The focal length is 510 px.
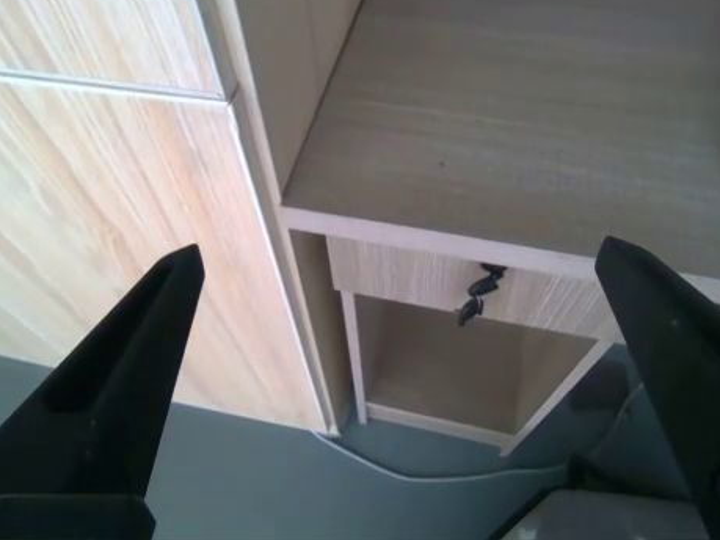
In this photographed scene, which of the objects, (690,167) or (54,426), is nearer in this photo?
(54,426)

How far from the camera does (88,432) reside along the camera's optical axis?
0.248 ft

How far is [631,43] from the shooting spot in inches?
20.15

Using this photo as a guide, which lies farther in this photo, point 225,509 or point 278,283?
point 225,509

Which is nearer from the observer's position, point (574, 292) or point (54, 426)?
point (54, 426)

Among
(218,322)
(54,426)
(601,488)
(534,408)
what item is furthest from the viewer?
(601,488)

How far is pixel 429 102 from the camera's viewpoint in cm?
46.8

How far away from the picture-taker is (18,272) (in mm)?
588

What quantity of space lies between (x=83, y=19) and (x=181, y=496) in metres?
0.934

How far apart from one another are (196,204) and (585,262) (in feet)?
1.000

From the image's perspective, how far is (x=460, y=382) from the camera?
3.119 ft

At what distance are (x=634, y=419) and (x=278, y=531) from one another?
73.8 cm

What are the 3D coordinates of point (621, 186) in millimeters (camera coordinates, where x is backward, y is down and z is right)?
(-413, -68, 212)

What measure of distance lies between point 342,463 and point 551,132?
2.547 ft

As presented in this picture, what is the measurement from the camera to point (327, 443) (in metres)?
1.018

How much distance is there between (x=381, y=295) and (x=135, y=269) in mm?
257

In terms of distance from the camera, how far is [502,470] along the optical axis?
98.1cm

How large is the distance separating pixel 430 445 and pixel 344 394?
223 mm

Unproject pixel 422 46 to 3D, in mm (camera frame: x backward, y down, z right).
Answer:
(-511, -224, 63)

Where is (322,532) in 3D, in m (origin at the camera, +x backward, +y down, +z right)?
(-0.936, 0.495, -0.071)

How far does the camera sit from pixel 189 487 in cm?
98.3

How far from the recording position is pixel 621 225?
39.2 cm

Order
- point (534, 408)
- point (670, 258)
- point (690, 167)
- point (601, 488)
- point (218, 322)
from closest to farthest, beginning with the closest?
1. point (670, 258)
2. point (690, 167)
3. point (218, 322)
4. point (534, 408)
5. point (601, 488)
